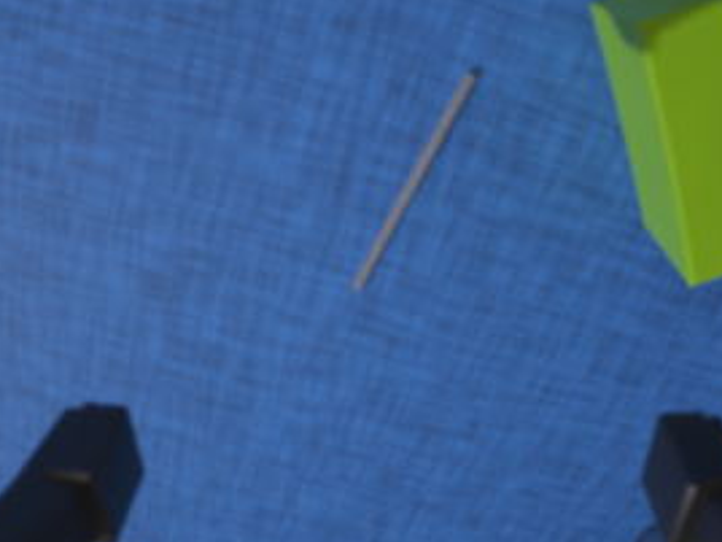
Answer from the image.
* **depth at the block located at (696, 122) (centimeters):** 15.4
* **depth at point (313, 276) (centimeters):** 22.8
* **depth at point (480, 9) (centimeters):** 18.7
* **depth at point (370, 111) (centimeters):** 20.2
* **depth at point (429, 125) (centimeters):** 20.3
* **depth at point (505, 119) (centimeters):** 20.1
